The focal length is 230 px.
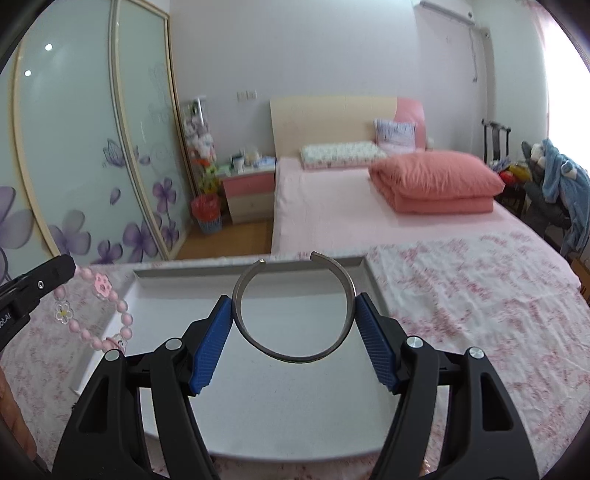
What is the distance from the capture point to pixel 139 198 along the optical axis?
1.257 m

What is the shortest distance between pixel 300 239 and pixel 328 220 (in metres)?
0.184

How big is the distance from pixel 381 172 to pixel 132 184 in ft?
5.106

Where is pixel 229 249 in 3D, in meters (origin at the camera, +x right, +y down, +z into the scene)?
(-0.495, 0.070, 1.672)

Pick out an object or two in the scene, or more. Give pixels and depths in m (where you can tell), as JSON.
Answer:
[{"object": "shallow grey tray", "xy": [369, 281], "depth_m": 0.233}, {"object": "pink floral cloth", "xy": [471, 295], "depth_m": 0.213}, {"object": "smooth metal cuff", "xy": [291, 354]}]

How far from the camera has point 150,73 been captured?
116.9 cm

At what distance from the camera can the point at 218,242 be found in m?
1.755

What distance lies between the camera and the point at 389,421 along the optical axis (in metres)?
0.122

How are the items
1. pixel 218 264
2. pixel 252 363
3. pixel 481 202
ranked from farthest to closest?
pixel 481 202 > pixel 218 264 > pixel 252 363

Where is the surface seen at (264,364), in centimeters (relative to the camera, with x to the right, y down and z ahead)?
(-2.8, 11.5, 18.7)

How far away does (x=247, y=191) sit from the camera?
1825 mm

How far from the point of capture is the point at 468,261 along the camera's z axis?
26.5cm

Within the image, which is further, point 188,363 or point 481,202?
point 481,202

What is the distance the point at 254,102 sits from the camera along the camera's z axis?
1.739m

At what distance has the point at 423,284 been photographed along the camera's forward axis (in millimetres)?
246

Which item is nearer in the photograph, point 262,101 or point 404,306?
point 404,306

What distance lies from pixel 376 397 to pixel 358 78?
2.232 metres

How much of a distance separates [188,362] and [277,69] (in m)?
2.157
